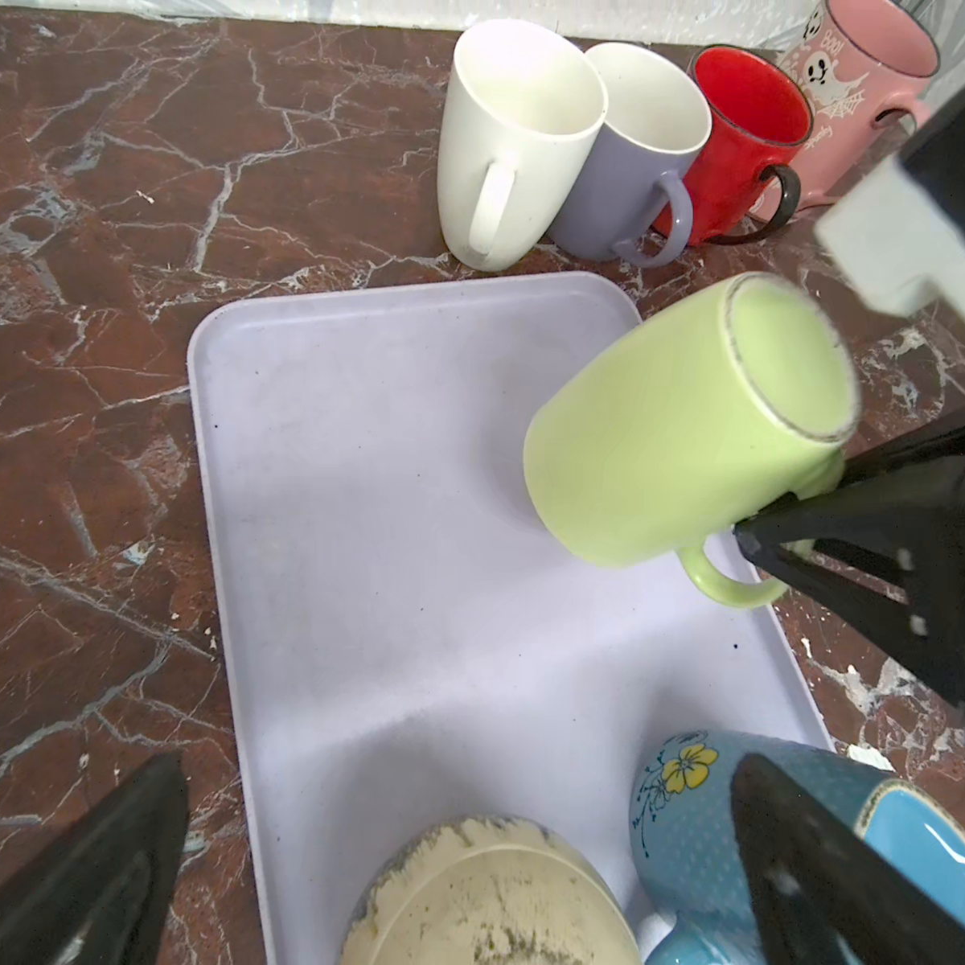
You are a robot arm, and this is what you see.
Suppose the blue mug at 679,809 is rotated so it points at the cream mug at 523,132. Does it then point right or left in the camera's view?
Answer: Left
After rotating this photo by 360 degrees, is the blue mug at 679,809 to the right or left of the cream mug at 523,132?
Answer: Right
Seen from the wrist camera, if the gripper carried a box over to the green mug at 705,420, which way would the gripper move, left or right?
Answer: Right
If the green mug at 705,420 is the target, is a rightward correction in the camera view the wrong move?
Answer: No
